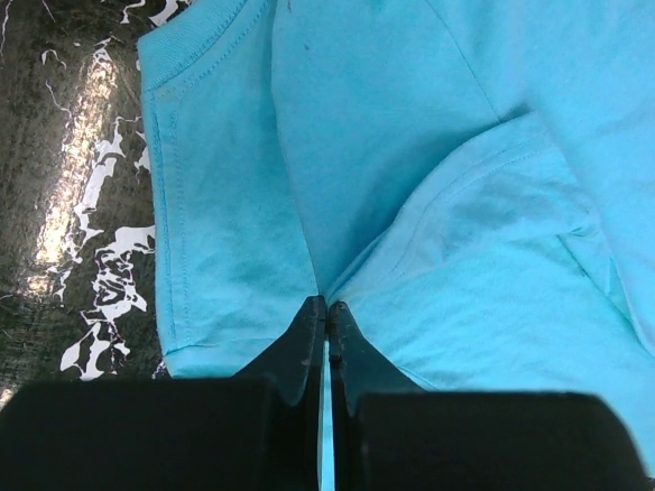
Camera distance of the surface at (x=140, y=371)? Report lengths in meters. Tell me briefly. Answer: The surface at (x=140, y=371) is at a depth of 0.218 meters.
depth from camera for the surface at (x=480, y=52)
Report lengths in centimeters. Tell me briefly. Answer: The surface at (x=480, y=52) has a depth from the camera of 20.1 centimeters.
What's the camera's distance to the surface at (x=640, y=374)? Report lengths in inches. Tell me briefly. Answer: The estimated depth of the surface at (x=640, y=374) from the camera is 12.7 inches.
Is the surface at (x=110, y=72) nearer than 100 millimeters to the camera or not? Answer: no
